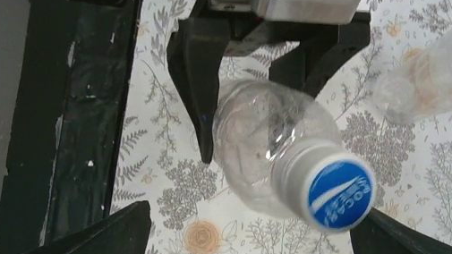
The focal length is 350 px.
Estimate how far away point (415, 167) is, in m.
0.412
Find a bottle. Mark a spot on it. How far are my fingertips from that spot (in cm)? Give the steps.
Where the fingertips would meet: pixel (248, 209), depth ≈ 14.9 cm
Bottle: pixel (280, 155), depth ≈ 14.3 cm
Forward = object depth - fingertip depth = 14.3 - 14.9 = -0.6 cm
Right of the fingertips ≈ 1.3 cm
Down from the fingertips ≈ -2.3 cm
Straight-line distance = sqrt(forward^2 + right^2 + down^2) = sqrt((-0.6)^2 + 1.3^2 + (-2.3)^2) = 2.7 cm
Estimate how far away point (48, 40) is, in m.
0.408
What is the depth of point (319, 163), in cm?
11.7
